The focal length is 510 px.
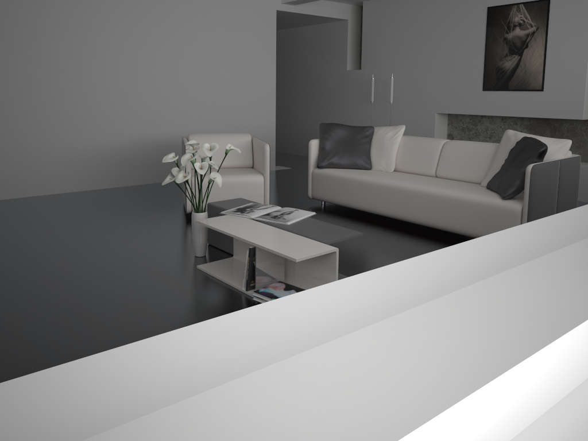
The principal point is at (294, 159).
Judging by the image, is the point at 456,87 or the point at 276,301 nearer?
the point at 276,301

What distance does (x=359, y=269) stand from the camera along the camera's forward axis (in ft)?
10.7

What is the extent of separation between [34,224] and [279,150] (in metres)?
5.71

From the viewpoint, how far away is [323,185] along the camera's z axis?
4942 mm

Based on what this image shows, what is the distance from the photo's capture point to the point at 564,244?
880 millimetres

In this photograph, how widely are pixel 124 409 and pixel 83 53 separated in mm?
5730

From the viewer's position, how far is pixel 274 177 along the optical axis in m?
6.76

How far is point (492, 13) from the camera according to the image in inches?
238

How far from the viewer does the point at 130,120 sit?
19.5 feet

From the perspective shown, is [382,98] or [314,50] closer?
[382,98]

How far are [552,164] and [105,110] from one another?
4565 millimetres

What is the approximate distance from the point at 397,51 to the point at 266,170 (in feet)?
11.7

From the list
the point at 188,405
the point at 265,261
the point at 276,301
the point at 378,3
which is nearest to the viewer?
the point at 188,405

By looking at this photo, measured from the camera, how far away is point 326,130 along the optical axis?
509 centimetres

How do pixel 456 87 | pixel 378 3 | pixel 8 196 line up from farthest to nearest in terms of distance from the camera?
pixel 378 3, pixel 456 87, pixel 8 196

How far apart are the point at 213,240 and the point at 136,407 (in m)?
3.33

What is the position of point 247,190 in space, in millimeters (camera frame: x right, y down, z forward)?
(-417, 280, 4558)

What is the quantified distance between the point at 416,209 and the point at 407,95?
3.32 meters

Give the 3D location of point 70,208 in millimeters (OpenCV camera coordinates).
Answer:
(-2146, 465, 4863)

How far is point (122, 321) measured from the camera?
8.17 ft

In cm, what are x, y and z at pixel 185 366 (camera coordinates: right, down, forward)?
(-10, 19, 48)

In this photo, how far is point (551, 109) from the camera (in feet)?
18.4
